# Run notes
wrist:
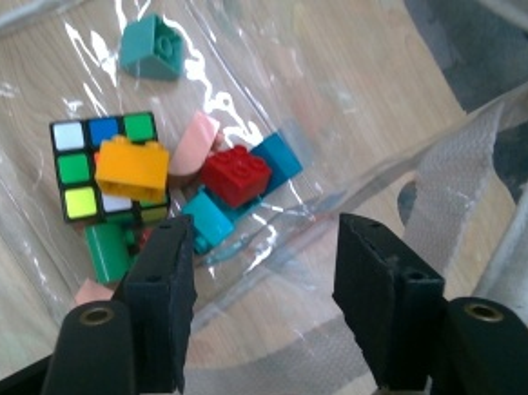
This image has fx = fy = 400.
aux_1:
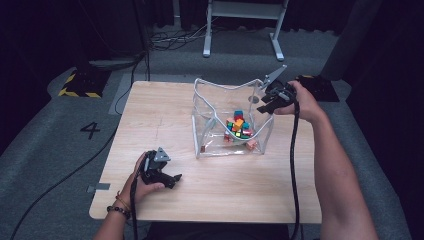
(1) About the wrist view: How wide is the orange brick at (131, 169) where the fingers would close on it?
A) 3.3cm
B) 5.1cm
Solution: A)
